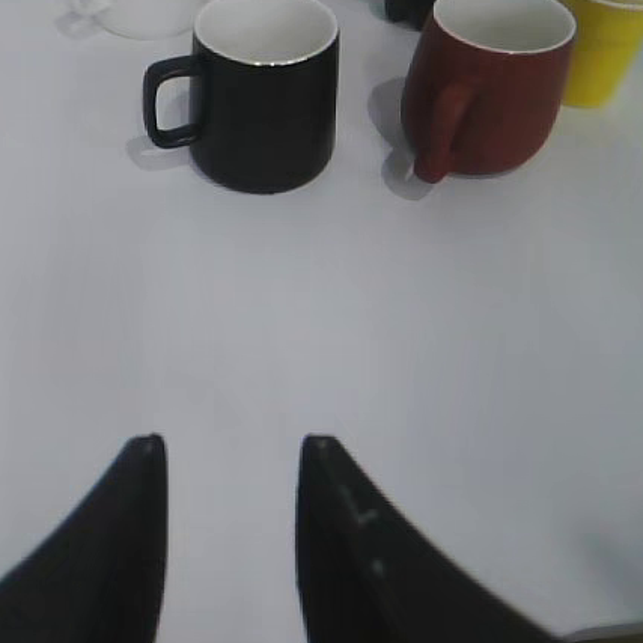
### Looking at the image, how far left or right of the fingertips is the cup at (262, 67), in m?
right 0.020 meters

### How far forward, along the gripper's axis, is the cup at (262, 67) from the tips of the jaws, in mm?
297 millimeters

